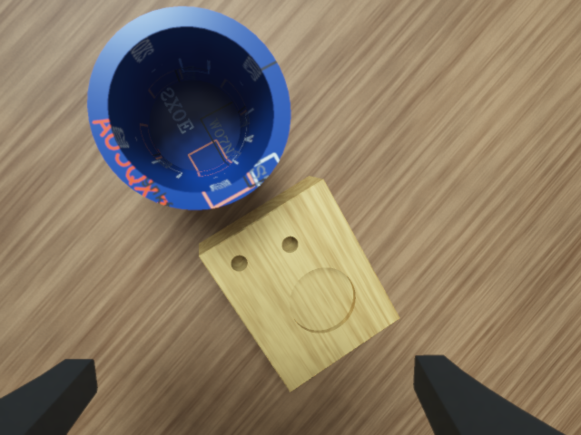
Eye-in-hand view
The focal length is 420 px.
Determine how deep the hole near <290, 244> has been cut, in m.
Roughly 0.012 m.

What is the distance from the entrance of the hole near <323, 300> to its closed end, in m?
Roughly 0.003 m.

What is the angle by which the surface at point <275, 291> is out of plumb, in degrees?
Roughly 90 deg.

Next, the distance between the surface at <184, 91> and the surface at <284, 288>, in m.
Roughly 0.092 m.

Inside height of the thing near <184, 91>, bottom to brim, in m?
Roughly 0.066 m.

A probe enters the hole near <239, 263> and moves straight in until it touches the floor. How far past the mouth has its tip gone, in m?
Roughly 0.012 m.

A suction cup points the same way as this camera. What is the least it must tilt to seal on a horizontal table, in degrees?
Roughly 15 deg.

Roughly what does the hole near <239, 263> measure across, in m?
Roughly 0.007 m.

